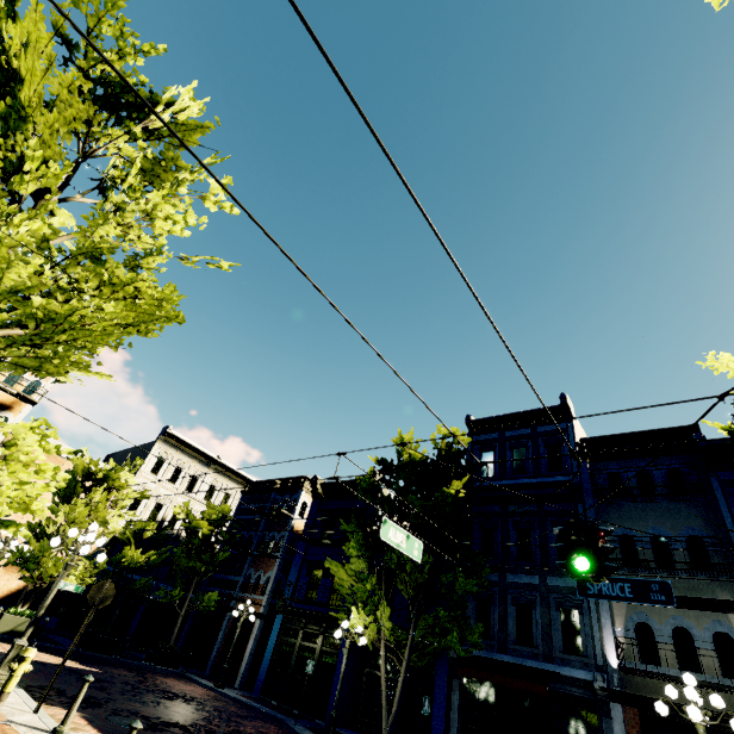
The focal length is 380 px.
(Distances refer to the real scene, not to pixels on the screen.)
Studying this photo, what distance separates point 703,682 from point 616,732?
9.72ft

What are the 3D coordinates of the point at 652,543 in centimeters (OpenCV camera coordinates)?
(1025, 638, 1384)

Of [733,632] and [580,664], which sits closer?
[733,632]

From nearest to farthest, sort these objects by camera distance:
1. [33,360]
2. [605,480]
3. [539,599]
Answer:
[33,360]
[539,599]
[605,480]

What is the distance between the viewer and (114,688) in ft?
41.2

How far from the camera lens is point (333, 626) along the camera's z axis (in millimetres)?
18662

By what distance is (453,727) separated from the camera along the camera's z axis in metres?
13.7

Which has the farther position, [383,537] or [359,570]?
[359,570]

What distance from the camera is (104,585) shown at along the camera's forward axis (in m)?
8.97

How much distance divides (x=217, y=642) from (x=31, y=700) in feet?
56.1

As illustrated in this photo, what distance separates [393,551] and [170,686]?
11443 millimetres

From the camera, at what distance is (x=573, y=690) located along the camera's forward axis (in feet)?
40.6

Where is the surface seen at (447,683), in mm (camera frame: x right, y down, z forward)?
(3017, 11930, 14324)

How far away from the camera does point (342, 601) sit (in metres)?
19.4

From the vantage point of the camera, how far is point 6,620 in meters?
15.2

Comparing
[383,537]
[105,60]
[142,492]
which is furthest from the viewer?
[142,492]

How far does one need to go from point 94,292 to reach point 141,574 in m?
28.6

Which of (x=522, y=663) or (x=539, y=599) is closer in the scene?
(x=522, y=663)

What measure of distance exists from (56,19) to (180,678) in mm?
24717

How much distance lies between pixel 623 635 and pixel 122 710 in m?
15.4

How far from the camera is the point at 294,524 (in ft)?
83.8

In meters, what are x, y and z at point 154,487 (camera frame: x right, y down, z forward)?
(-16.20, 9.23, 28.67)

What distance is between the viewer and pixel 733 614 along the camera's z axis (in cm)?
1158
